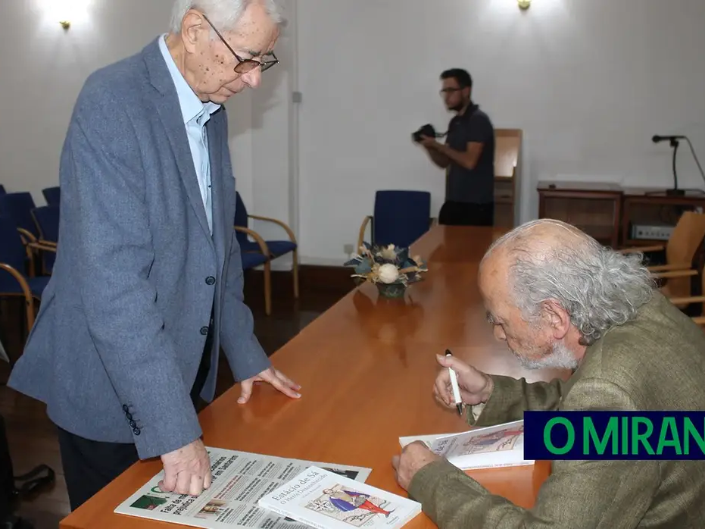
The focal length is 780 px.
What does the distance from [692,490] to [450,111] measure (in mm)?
5078

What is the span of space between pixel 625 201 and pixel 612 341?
203 inches

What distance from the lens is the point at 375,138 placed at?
22.7 ft

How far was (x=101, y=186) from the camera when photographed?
131cm

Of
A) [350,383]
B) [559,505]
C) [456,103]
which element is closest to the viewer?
[559,505]

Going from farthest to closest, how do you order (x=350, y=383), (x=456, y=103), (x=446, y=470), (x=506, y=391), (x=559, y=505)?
(x=456, y=103) → (x=350, y=383) → (x=506, y=391) → (x=446, y=470) → (x=559, y=505)

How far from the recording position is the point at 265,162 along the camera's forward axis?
679cm

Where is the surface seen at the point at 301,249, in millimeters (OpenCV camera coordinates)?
(-479, -137, 7261)

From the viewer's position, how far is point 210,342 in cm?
167

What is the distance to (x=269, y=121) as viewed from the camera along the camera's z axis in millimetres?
6714

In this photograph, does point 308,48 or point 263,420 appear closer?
point 263,420

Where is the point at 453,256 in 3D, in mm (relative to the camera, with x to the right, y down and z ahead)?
(509, -40, 3993)

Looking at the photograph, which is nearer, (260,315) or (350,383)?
(350,383)

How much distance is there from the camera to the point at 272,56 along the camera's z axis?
156 centimetres

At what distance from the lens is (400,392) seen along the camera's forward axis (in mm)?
2002

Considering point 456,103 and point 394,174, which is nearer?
point 456,103

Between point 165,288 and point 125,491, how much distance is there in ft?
1.24

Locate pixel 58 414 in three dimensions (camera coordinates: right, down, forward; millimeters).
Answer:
(-580, 297, 1528)

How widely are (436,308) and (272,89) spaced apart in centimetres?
430

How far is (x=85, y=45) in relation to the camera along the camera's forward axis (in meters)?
7.56

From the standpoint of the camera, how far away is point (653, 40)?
6.23 m

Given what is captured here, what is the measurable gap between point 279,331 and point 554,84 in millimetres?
3048

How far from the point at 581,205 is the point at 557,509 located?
552cm
